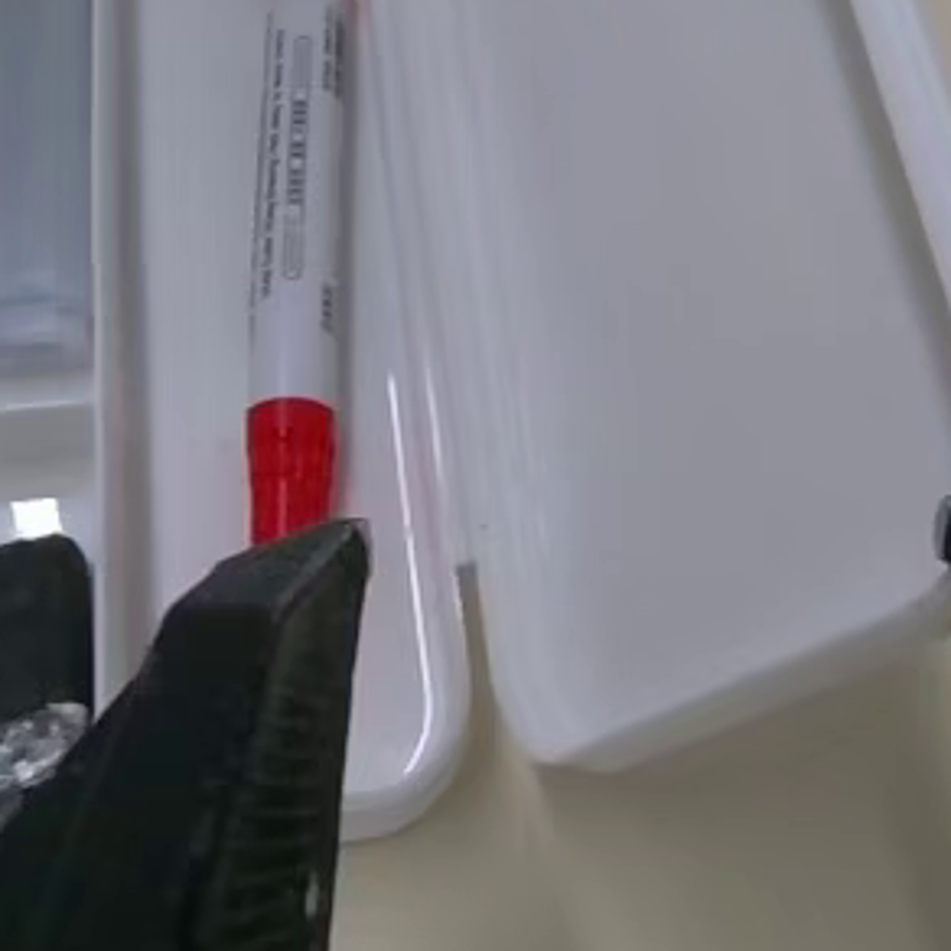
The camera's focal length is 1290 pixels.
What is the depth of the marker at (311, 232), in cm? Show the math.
Physical size ≈ 1.4 cm
Edge pixels: (255, 232), (343, 233)
Size in pixels = √((343 - 255)² + (233 - 232)²) = 88 px
Depth = focal length · physical size / size in pixels = 1290 · 1.4 / 88 = 20.5 cm
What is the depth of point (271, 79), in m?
0.218
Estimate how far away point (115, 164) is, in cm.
21.4
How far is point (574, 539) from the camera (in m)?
0.173
